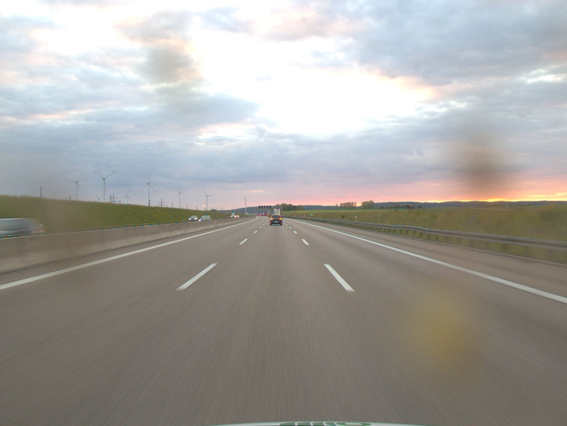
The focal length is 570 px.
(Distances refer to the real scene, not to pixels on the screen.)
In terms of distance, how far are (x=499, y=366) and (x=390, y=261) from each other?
44.2ft

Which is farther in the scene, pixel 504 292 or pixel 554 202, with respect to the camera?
pixel 554 202

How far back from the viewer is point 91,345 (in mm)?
6812

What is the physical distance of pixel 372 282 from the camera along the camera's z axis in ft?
44.0

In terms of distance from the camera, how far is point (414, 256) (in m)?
22.1

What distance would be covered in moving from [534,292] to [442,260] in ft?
27.1

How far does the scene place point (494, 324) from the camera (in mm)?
8117

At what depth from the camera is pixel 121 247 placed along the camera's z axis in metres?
24.6

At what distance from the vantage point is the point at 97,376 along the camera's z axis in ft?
18.1

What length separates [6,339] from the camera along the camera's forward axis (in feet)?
23.6

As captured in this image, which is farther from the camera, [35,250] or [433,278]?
[35,250]

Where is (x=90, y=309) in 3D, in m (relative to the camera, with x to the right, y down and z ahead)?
(-3.15, 1.50, 9.39)

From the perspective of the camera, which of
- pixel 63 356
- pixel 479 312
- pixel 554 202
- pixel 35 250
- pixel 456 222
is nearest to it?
pixel 63 356

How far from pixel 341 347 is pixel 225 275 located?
836 centimetres

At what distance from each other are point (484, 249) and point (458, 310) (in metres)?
16.9

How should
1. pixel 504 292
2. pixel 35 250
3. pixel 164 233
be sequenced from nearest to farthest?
pixel 504 292 < pixel 35 250 < pixel 164 233

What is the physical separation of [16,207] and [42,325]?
69.1m

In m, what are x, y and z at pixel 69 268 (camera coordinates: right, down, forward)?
(-6.11, 1.50, 16.53)

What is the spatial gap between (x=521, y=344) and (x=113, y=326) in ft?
17.6

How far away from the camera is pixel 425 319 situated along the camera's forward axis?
8.57m

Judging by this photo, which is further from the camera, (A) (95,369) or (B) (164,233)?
(B) (164,233)

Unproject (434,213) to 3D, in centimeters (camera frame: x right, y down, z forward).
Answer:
(1202, 0, 4538)

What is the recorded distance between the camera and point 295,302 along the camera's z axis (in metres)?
10.3
